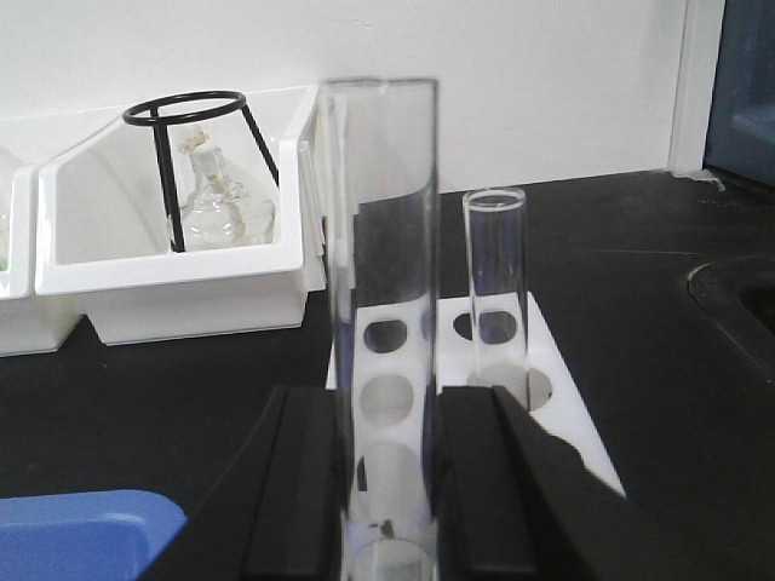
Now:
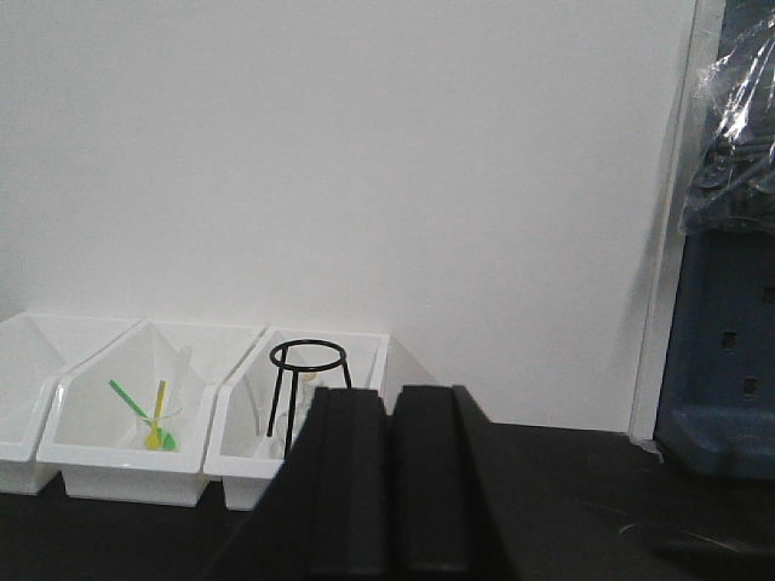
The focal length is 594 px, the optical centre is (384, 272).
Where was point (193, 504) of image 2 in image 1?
[52, 348]
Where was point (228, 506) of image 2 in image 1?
[104, 342]
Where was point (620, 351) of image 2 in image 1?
[652, 49]
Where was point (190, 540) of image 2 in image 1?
[44, 395]
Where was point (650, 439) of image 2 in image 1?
[701, 169]
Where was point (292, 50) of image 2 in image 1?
out of view
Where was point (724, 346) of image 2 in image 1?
out of view
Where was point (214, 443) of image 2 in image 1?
[46, 249]
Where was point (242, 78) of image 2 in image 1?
out of view
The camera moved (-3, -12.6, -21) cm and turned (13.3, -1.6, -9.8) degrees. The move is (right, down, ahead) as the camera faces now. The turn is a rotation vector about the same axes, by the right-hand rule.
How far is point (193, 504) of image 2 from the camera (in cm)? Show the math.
Match in image 1: (52, 348)
Lens distortion: small
Corrected for the turn = (52, 348) rotated by (-13.3, 1.6, 9.8) degrees = (38, 432)
Shift in x = 38 - 193 = -155 px
Pixels from centre = 38 - 384 = -346 px
Depth = (focal length × move right - pixels from centre × move ahead) / shift = (594 × (-3) - (-346) × (-21)) / (-155) = (-1782 - 7266) / (-155) = -9048 / (-155) = 58.4 cm
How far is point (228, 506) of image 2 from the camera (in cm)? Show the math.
Match in image 1: (104, 342)
Lens distortion: small
Corrected for the turn = (104, 342) rotated by (-13.3, 1.6, 9.8) degrees = (92, 435)
Shift in x = 92 - 228 = -136 px
Pixels from centre = 92 - 384 = -292 px
Depth = (focal length × move right - pixels from centre × move ahead) / shift = (594 × (-3) - (-292) × (-21)) / (-136) = (-1782 - 6132) / (-136) = -7914 / (-136) = 58.2 cm
